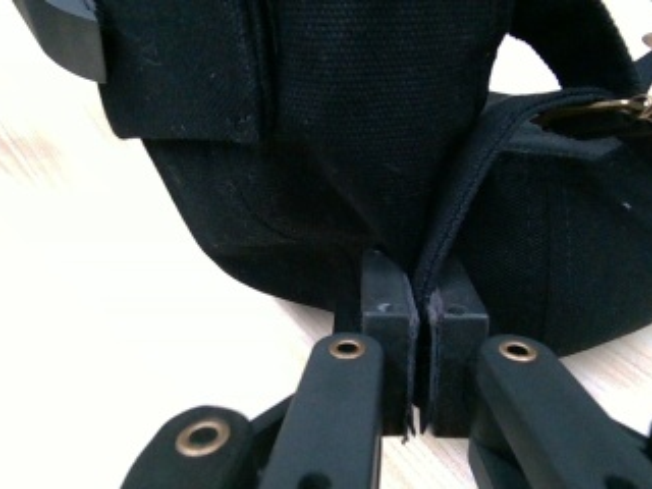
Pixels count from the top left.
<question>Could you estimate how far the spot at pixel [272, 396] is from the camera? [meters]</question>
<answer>0.156</answer>
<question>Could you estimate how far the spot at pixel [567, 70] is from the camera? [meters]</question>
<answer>0.101</answer>
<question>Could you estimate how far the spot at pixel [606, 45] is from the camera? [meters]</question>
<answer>0.090</answer>
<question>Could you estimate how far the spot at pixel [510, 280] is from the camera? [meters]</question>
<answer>0.109</answer>
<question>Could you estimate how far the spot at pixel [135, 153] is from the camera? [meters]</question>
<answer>0.264</answer>
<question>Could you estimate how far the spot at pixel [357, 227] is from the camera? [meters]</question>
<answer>0.096</answer>
